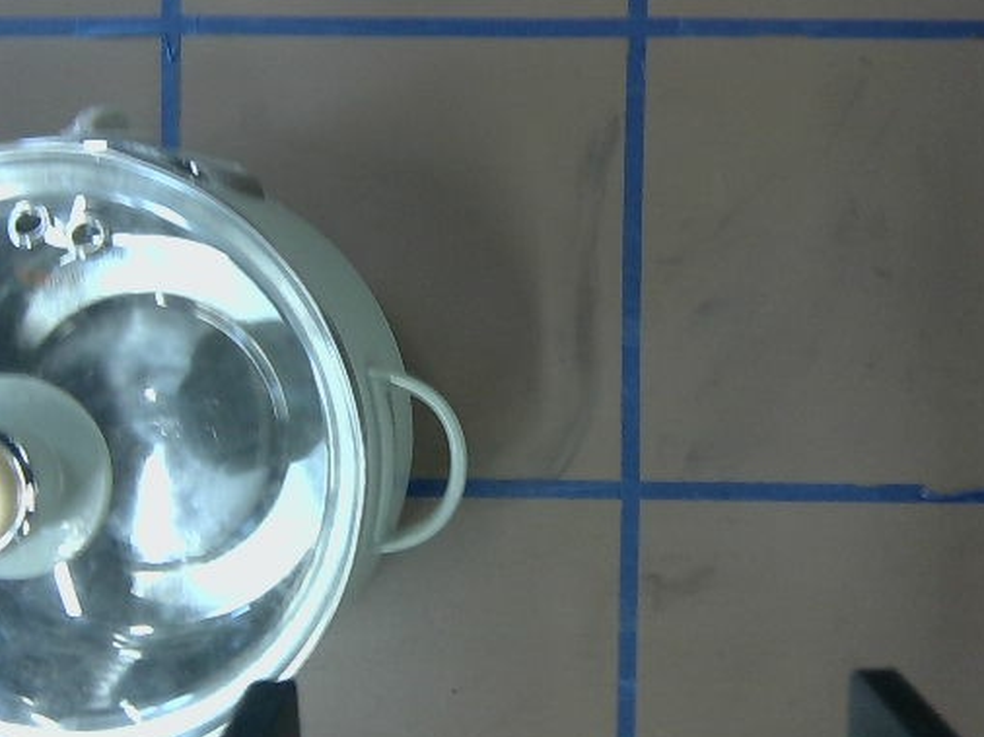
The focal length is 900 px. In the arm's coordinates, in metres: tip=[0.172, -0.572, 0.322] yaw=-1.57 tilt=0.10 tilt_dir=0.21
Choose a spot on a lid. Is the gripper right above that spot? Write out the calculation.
Lid: pixel (70, 428)
Where the gripper would land: (538, 471)
Offset right in the picture: about -0.162 m
Offset up in the picture: about 0.038 m
Picture right, in the arm's axes = (cos(yaw), sin(yaw)) = (cos(-1.57), sin(-1.57)) = (0.001, -1.000)
Picture up, in the arm's axes = (-sin(yaw), cos(yaw)) = (1.000, 0.001)
Move = offset right * picture right + offset up * picture up = -0.162 * (0.001, -1.000) + 0.038 * (1.000, 0.001) = (0.038, 0.162) m
Goal = tip + move = (0.172, -0.572) + (0.038, 0.162) = (0.210, -0.410) m
Length of the move = sqrt(0.038^2 + 0.162^2) = 0.166 m
Lined up (within 0.02 m)? 0.166 >= 0.02, so no
